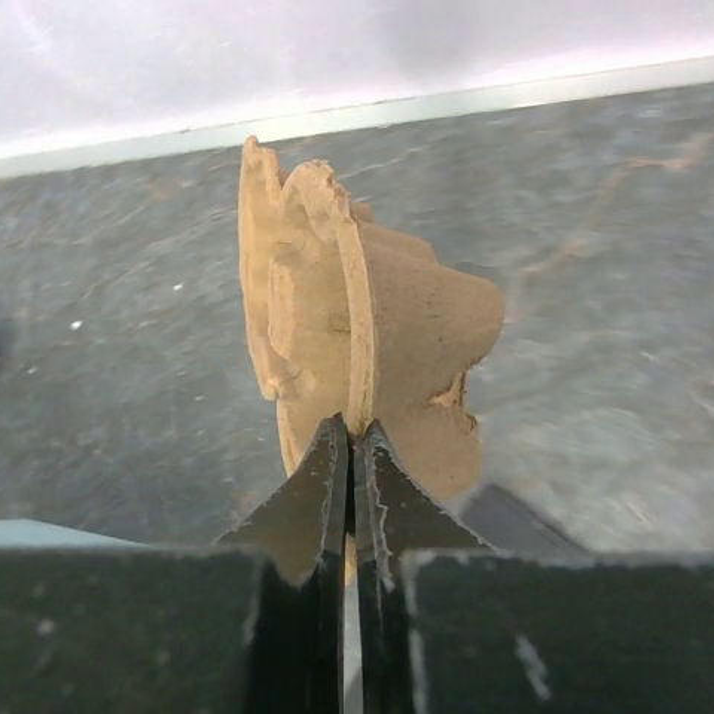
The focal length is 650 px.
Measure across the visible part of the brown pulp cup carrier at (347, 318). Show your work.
Actual size ≈ 8.1 cm
Edges: (244, 303), (496, 340)
Size in pixels = √((496 − 244)² + (340 − 303)²) = 255 px
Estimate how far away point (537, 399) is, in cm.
45.3
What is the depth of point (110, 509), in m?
0.508
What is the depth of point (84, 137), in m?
0.584
